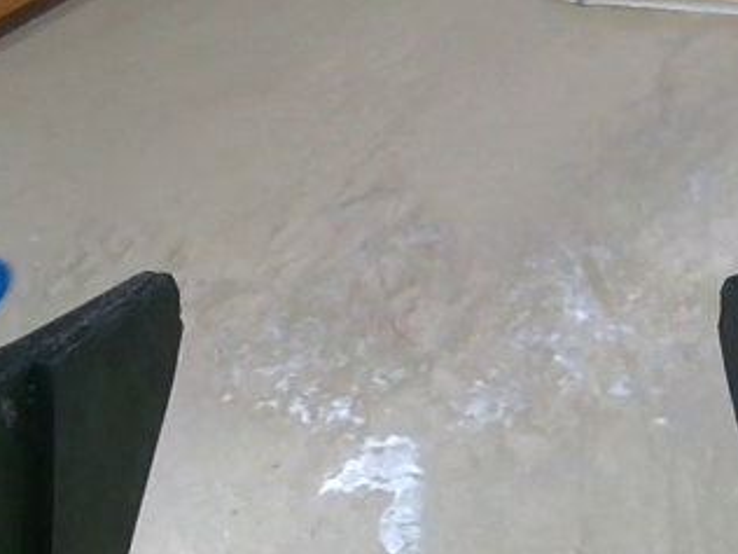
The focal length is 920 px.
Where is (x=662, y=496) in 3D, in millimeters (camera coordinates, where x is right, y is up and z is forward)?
(82, -61, 255)

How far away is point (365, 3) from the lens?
0.359 m

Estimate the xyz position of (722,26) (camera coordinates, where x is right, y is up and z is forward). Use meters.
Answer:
(0.120, 0.084, 0.295)

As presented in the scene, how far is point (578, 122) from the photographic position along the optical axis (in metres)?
0.304

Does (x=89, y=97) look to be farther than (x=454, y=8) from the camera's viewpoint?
Yes

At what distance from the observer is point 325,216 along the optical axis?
1.086 feet

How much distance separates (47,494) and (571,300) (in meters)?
0.202

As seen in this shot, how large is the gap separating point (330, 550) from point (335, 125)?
0.150m

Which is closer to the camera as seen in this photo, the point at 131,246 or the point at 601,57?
the point at 601,57

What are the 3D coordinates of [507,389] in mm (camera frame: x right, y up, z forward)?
(43, -34, 283)

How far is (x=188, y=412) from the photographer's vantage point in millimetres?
324

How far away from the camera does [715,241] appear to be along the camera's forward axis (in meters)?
0.272

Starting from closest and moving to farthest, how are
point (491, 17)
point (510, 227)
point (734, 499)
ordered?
point (734, 499)
point (510, 227)
point (491, 17)

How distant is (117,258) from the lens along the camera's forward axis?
14.21 inches

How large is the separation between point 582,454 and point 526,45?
14.6cm

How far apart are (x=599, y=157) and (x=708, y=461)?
0.337 ft

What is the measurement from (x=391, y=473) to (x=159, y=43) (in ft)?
0.705

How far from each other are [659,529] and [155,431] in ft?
0.530

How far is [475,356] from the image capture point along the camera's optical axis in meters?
0.290

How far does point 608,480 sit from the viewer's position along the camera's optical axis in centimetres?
26.2

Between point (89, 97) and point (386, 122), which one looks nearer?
point (386, 122)

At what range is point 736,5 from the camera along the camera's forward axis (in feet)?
0.948

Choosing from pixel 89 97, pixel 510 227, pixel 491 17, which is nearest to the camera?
pixel 510 227
